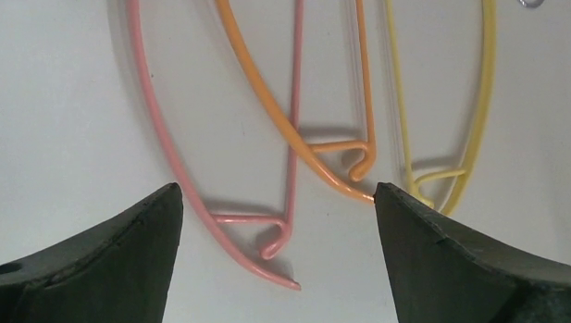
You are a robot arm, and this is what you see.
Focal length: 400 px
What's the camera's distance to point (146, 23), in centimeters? 24.1 centimeters
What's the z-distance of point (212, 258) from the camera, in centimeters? 26.5 centimeters
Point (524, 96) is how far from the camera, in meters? 0.375 meters
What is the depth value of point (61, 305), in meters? 0.069 meters
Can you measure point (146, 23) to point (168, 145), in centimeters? 7.7 centimeters
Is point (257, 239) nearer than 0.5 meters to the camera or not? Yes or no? Yes
